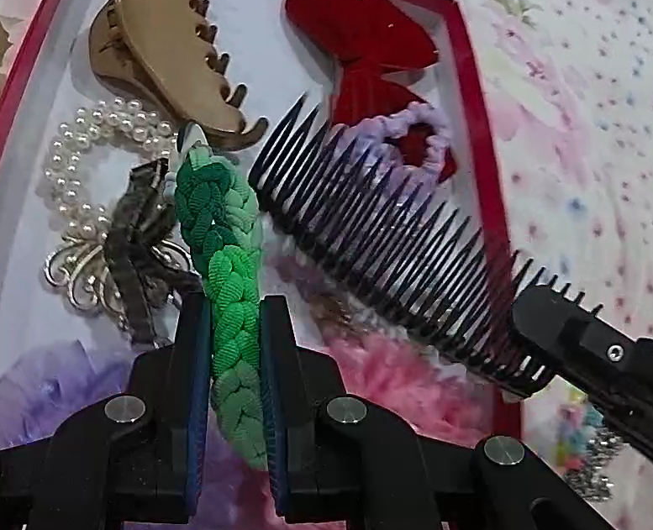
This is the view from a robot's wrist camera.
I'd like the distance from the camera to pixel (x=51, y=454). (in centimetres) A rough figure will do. Depth: 7 cm.
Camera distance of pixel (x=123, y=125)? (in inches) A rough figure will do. About 7 in.
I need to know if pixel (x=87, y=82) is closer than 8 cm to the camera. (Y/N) N
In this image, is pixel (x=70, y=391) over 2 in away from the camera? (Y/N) Y
